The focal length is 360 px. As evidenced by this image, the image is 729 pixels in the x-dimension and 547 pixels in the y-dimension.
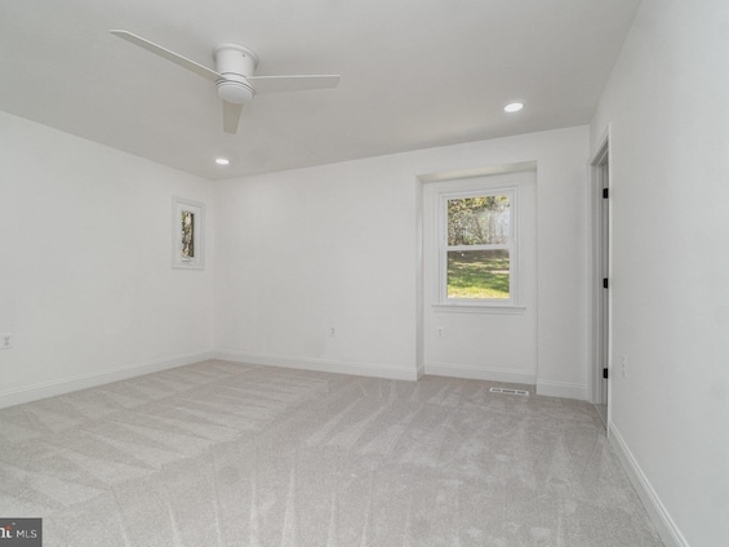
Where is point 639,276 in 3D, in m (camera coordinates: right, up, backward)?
(1.56, -0.02, -2.01)

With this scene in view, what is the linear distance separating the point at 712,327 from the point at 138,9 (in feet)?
10.3

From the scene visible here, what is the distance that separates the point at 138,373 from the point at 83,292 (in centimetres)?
118

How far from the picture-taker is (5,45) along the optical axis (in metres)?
2.37

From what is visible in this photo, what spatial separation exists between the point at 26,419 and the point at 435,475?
341 cm

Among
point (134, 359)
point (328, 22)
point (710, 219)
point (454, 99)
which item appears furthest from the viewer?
point (134, 359)

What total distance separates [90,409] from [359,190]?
11.8ft

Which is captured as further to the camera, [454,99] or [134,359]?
[134,359]

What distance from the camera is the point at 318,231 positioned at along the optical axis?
15.8ft

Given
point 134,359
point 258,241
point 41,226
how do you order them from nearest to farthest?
point 41,226 → point 134,359 → point 258,241

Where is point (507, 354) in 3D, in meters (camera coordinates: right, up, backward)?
(1.66, -0.93, -4.12)

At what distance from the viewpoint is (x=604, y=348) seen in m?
3.30

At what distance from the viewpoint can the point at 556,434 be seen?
2.71m

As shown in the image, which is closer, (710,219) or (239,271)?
(710,219)

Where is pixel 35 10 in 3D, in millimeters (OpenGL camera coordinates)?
(-1893, 1511, -2066)

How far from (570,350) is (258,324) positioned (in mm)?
3974

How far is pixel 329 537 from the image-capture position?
1.62 metres

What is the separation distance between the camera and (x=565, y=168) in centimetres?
363

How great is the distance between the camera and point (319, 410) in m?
3.26

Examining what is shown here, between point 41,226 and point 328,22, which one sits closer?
point 328,22

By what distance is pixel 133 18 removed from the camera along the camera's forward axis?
212 cm

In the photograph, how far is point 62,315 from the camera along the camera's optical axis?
3.77 metres

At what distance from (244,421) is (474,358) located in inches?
104
